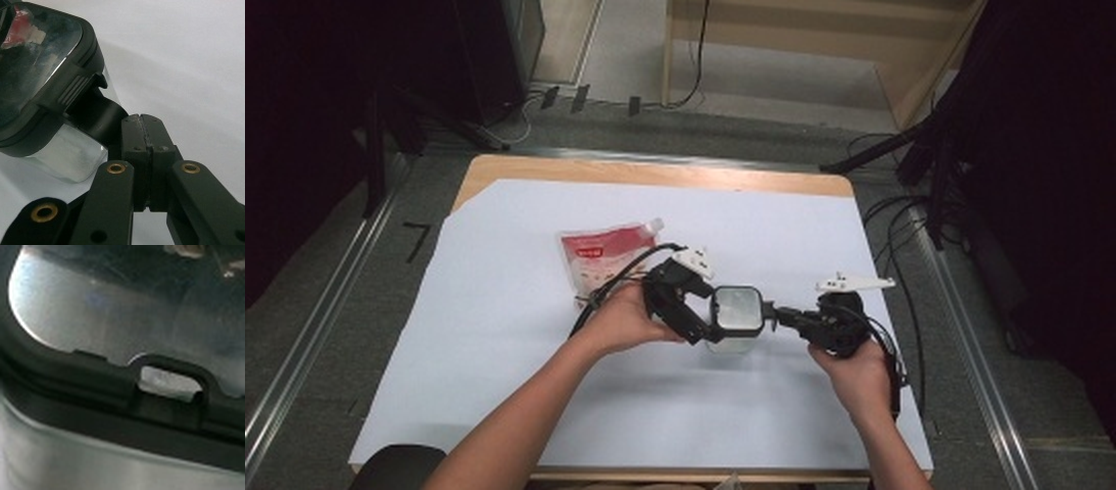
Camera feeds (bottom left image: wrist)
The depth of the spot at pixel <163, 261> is 10.2 cm.
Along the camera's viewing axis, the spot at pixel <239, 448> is 9.9 cm out.
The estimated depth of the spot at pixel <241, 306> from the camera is 10.5 cm.
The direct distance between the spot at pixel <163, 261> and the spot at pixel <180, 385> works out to 2.7 cm.
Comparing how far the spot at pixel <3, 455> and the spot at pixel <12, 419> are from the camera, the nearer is the spot at pixel <12, 419>.
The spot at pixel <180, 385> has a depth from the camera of 9.5 cm.
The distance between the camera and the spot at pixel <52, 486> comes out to 14.1 cm.
